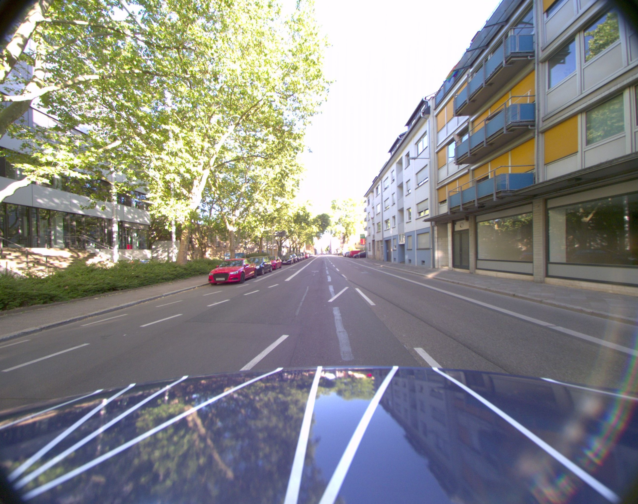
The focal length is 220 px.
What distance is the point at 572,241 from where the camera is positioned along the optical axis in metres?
12.7

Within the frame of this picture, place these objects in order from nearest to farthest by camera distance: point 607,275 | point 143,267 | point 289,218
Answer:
point 607,275, point 143,267, point 289,218

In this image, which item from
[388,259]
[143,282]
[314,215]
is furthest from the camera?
[314,215]

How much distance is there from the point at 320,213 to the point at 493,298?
49.3m

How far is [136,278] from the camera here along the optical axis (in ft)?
35.4

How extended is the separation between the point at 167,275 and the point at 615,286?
18.7m

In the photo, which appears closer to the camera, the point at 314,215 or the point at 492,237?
the point at 492,237

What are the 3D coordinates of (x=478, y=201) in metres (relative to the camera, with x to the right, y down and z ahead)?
(7.41, -2.48, 10.46)

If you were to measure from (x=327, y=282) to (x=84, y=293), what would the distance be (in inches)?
396

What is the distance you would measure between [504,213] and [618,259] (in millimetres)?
8536

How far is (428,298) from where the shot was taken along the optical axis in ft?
26.3

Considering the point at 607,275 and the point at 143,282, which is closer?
the point at 607,275

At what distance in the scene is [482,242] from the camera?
42.0 ft

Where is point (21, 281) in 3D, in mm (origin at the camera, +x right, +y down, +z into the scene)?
(-10166, 918, 7618)

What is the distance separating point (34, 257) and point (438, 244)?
2584cm

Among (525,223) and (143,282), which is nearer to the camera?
(143,282)

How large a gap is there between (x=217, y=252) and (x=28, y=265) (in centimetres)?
4013

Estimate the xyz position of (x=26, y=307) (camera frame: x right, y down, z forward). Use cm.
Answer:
(-884, 160, 675)

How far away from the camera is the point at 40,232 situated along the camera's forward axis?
680 inches

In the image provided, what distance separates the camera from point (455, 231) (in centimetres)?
1474

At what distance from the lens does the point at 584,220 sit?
12.7 metres

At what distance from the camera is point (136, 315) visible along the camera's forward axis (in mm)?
6922

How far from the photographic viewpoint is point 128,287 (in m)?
10.0
